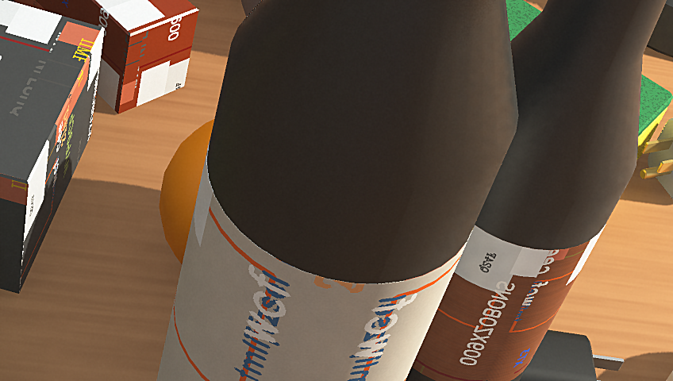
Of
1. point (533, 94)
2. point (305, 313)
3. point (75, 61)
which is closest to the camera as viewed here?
point (305, 313)

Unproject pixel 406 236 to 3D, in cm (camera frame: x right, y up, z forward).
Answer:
(1.7, -1.1, 32.4)

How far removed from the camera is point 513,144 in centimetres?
38.8

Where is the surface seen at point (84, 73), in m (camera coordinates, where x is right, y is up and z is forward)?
(-0.096, 0.045, 0.501)

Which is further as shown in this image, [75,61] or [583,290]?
[583,290]

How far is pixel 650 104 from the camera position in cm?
59.8

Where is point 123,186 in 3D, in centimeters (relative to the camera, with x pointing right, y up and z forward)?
(-8.9, 0.2, 54.4)

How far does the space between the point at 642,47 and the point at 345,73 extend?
0.376ft

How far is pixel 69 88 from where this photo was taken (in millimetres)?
488

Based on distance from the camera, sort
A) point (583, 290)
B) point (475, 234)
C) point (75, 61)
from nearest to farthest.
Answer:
1. point (475, 234)
2. point (75, 61)
3. point (583, 290)

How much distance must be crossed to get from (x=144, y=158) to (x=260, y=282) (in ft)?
0.749

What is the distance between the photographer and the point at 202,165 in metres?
0.479

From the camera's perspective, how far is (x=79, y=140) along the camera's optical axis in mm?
534

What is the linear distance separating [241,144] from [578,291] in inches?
10.89

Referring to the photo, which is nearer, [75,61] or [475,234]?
[475,234]

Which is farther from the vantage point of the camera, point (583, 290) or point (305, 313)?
point (583, 290)

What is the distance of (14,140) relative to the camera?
0.463 meters

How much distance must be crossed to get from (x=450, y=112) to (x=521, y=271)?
0.401 feet

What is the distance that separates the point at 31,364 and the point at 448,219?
0.687ft

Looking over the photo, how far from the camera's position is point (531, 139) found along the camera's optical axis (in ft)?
1.265

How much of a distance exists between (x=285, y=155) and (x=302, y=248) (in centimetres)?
2.8

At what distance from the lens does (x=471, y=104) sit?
30.8 centimetres

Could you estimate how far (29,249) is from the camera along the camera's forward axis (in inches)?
19.27
